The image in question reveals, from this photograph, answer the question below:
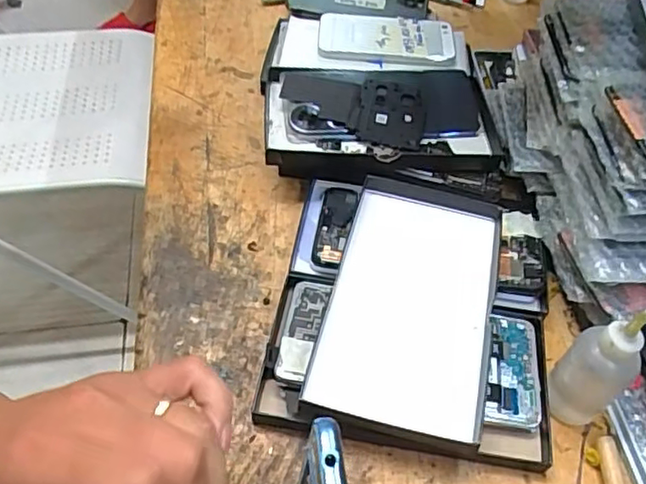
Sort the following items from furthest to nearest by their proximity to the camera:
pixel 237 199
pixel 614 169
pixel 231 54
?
pixel 231 54 > pixel 237 199 > pixel 614 169

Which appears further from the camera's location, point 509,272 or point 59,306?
point 59,306

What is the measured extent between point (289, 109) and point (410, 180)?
11.1 centimetres

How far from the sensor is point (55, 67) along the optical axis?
3.166 ft

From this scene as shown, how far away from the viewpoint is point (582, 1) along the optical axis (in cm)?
39.9

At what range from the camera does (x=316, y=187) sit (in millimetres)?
464

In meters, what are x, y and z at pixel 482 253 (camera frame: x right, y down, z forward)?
(0.143, 0.010, 0.531)

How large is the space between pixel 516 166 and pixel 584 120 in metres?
0.069

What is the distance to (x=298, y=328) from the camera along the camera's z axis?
376mm

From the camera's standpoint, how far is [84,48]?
983 mm

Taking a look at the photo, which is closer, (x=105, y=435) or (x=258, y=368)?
(x=105, y=435)

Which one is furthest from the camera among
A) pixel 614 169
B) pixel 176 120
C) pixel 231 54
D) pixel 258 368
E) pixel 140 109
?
pixel 140 109

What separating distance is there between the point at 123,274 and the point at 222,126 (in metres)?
0.819

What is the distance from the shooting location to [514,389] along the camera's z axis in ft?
1.187

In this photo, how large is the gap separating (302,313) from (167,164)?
0.569 ft

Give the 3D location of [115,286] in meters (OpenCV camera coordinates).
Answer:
(-0.414, 0.089, 1.238)

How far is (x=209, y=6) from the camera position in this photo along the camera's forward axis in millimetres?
602

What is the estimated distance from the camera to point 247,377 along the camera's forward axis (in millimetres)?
374

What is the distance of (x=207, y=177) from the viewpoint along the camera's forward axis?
1.544 ft

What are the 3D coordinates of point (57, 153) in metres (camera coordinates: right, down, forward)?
(-0.368, -0.124, 0.859)

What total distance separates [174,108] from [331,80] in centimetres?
13.6

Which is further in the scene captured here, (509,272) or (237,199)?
(237,199)

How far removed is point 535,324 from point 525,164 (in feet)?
0.375
